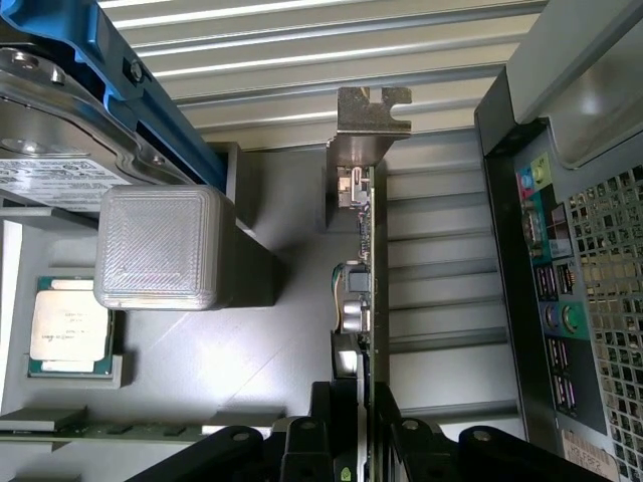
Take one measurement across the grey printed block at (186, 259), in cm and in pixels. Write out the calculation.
Actual span ≈ 2.7 cm
Opposite edges: (186, 186), (186, 309)
Span in the image = 309 − 186 = 123 px
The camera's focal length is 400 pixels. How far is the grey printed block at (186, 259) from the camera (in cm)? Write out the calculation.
Depth = focal length × actual span / span in the image = 400 × 2.7 / 123 = 8.8 cm
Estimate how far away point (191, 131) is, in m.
0.15
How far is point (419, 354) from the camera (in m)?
0.22
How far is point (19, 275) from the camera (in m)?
0.23
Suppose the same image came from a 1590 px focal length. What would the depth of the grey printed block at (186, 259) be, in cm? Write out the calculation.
Depth = focal length × actual span / span in the image = 1590 × 2.7 / 123 = 34.9 cm
